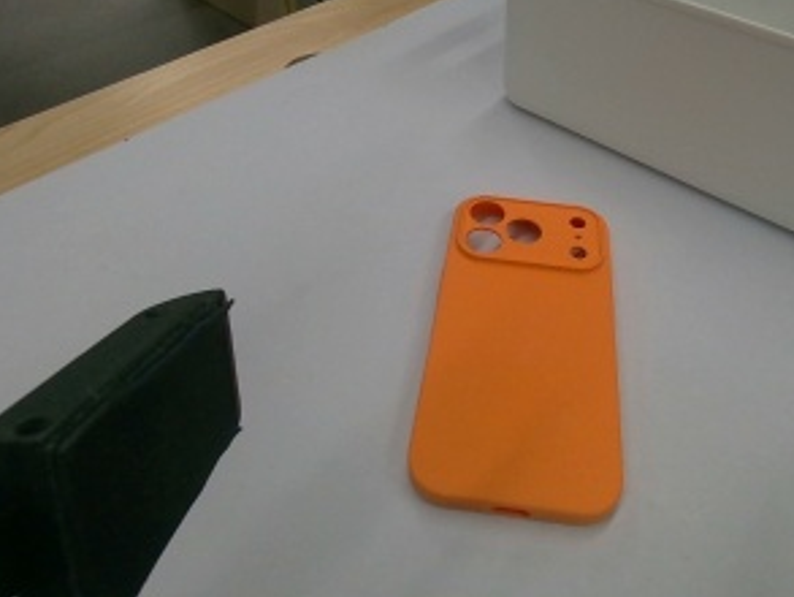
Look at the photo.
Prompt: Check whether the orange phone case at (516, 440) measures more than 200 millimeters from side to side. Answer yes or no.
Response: No.

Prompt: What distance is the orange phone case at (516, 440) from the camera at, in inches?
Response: 8.2 inches.

